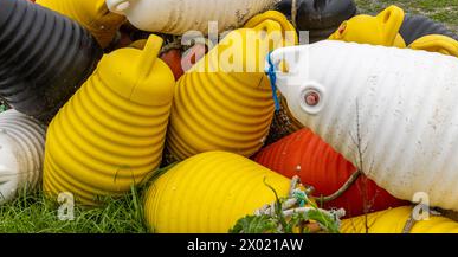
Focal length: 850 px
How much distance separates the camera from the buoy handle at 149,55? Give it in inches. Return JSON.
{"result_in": 103.6}
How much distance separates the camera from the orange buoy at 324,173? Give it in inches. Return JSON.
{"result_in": 101.8}
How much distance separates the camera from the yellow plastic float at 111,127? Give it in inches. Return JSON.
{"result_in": 103.5}
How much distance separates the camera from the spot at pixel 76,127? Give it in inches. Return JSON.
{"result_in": 105.1}
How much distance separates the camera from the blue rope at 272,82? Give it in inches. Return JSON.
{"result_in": 97.1}
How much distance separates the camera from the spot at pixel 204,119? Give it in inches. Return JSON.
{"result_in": 106.8}
